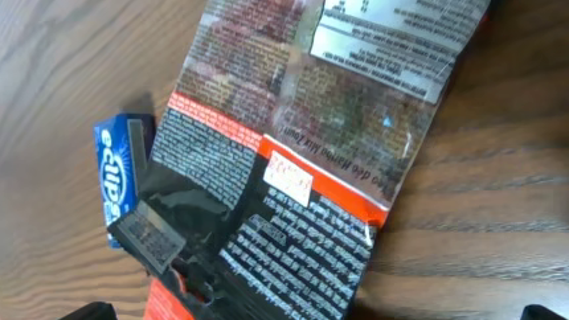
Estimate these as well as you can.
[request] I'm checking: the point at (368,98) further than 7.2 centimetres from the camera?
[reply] yep
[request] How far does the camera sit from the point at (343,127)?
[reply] 14.3 centimetres
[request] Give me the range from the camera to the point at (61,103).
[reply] 35.8 centimetres
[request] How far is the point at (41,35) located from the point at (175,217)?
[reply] 28.1 centimetres
